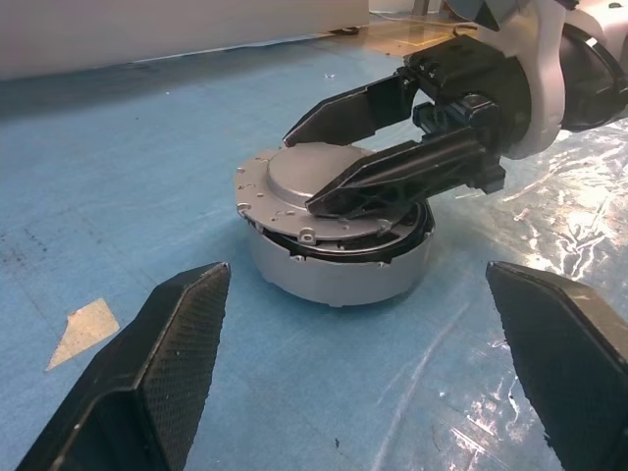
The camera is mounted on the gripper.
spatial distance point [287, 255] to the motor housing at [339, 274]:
0.9 inches
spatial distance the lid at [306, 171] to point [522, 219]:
6.2 inches
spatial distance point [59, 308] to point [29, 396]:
1.7 inches
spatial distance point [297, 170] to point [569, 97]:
5.0 inches
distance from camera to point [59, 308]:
6.9 inches
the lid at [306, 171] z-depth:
7.3 inches
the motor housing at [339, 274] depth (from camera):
6.4 inches
